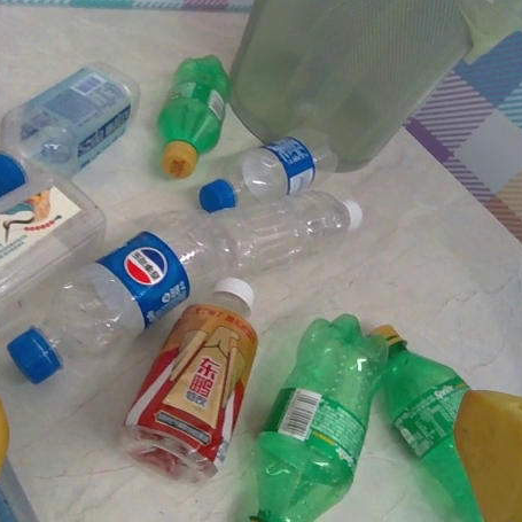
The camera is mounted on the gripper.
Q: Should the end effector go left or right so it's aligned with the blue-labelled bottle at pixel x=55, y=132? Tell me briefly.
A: Going by the photo, left.
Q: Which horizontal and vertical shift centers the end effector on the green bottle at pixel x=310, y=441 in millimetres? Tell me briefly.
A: It needs 48 millimetres to the right and 140 millimetres down.
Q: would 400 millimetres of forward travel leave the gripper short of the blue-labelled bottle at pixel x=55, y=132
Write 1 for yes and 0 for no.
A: 0
